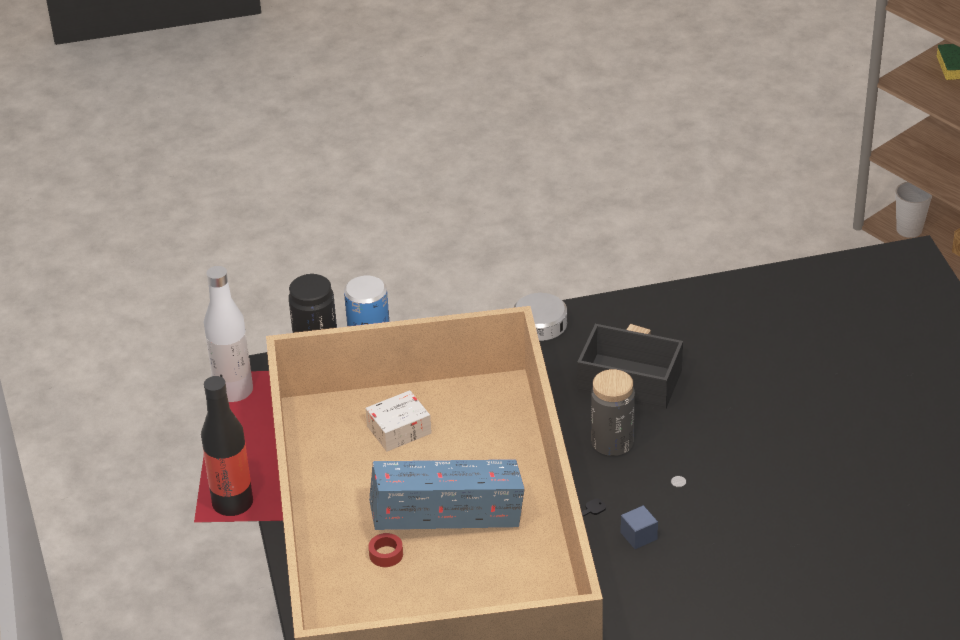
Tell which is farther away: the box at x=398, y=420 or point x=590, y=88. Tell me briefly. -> Point x=590, y=88.
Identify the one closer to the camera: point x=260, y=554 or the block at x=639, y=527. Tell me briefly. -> The block at x=639, y=527, it seems.
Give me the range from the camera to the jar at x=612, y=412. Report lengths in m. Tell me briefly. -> About 3.05m.
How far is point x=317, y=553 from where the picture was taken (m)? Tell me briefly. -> It's about 2.98m away.
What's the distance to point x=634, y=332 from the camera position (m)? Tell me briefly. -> That's 3.23m.
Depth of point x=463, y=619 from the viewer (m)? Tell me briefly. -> Close to 2.73m.
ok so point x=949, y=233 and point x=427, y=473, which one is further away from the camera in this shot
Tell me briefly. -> It would be point x=949, y=233.
